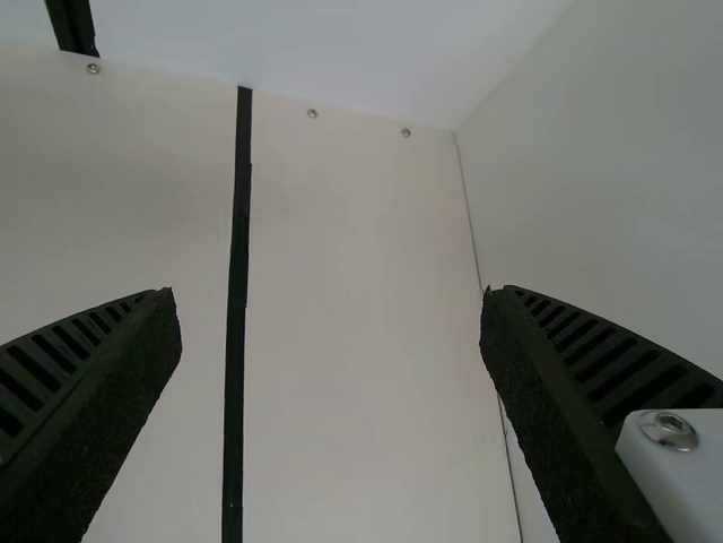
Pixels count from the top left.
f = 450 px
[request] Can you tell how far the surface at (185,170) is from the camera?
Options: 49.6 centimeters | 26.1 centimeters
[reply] 49.6 centimeters
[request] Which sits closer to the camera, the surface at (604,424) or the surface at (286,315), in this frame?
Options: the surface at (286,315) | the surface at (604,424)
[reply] the surface at (604,424)
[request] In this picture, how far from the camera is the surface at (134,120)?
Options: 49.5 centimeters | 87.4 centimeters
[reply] 49.5 centimeters
